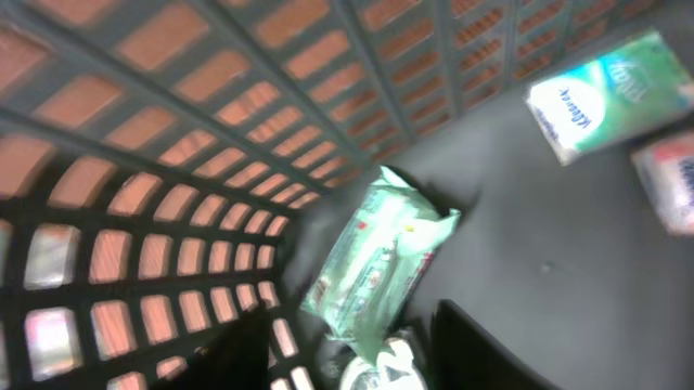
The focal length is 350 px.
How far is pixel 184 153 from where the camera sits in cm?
16.2

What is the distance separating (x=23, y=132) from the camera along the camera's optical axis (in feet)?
0.387

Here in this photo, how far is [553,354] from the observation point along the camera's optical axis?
0.217m

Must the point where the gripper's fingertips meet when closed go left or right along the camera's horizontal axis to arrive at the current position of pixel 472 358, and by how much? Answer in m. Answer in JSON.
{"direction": "right", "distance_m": 0.024}

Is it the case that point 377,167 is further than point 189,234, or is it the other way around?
point 377,167

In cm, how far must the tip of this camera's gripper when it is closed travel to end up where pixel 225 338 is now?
3.4

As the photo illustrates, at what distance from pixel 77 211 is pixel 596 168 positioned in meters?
0.284

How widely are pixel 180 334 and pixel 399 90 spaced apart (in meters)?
0.173

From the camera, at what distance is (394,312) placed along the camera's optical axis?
0.229 meters

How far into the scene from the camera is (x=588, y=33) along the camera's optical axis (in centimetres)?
21.5

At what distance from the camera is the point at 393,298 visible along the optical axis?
0.226m

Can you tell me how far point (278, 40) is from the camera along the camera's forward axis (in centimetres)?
13.0

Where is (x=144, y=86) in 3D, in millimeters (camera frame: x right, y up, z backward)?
(-72, 39, -123)

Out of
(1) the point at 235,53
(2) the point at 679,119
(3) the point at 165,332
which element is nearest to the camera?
(1) the point at 235,53

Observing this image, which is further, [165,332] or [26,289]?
[165,332]

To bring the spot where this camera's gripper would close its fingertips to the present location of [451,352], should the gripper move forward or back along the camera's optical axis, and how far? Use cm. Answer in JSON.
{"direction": "back", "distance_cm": 2.7}

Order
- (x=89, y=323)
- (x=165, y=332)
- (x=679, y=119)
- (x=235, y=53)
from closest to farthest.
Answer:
1. (x=235, y=53)
2. (x=89, y=323)
3. (x=165, y=332)
4. (x=679, y=119)

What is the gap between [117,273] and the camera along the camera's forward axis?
0.164 m

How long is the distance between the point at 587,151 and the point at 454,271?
11.1 cm

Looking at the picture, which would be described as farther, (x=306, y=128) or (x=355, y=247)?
(x=355, y=247)

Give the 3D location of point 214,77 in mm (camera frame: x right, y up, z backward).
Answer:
(-51, 45, -132)

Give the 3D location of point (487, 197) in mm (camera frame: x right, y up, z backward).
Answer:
(95, -1, -243)

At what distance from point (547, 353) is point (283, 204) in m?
0.197

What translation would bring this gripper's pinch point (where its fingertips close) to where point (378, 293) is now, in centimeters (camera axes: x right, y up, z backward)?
(1.9, -2.7, -12.5)

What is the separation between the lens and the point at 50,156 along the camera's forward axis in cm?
13.0

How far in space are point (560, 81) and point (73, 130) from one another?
0.817 ft
